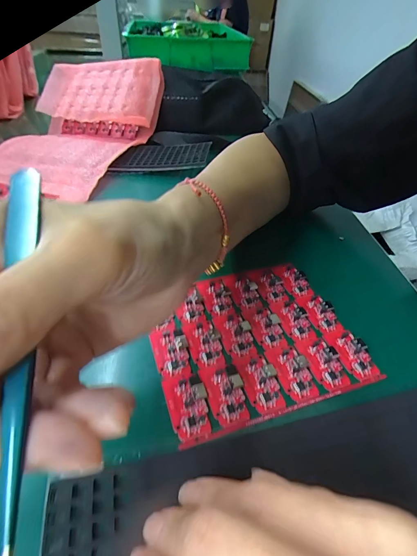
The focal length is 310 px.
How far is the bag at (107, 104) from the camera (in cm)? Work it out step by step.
Edge pixels: (37, 101), (161, 101)
Physical size ~ 18.8 cm
Size in pixels = 161 - 37 = 124 px
Distance = focal length * physical size / size in pixels = 310 * 18.8 / 124 = 47.0 cm
